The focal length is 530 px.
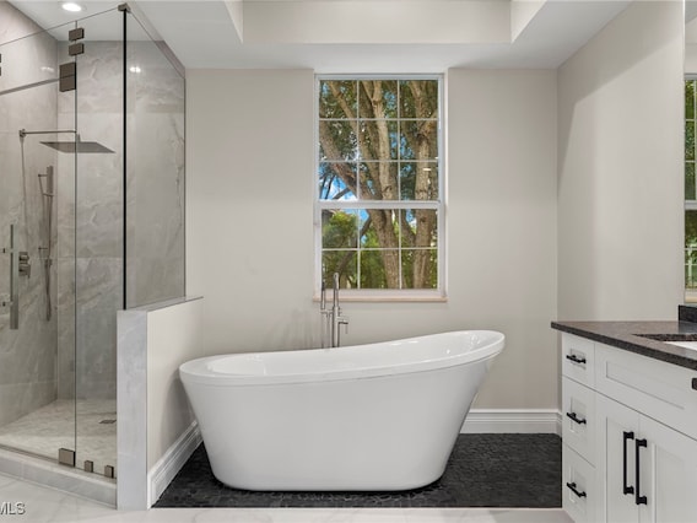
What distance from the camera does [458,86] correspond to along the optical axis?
3628mm

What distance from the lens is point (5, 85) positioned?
2.96 metres

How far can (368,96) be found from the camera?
377cm

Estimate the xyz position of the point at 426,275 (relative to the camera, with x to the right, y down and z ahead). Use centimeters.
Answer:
(55, 10, 376)

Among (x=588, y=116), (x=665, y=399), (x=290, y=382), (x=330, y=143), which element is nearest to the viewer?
(x=665, y=399)

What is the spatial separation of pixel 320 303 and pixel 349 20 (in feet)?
5.81

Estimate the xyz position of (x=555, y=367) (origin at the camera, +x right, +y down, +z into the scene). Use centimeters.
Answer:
(139, 71, 362)

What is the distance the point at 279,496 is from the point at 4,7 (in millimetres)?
3194

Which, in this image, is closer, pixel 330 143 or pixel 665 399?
pixel 665 399

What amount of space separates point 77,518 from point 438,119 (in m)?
3.17

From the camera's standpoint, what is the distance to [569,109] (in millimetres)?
3421

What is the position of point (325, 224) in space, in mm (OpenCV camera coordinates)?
(-161, -264, 3749)

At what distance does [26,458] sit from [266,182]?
2116mm

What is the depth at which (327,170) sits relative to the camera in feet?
12.4

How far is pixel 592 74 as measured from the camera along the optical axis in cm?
312

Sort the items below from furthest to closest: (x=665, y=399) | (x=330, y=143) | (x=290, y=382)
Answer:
(x=330, y=143) → (x=290, y=382) → (x=665, y=399)

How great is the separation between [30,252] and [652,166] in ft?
10.7

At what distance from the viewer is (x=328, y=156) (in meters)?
3.76

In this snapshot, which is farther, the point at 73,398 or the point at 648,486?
the point at 73,398

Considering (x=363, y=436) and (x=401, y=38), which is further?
(x=401, y=38)

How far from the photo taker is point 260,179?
3.59 metres

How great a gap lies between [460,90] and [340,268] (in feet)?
4.80

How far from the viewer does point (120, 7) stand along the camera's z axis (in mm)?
2590
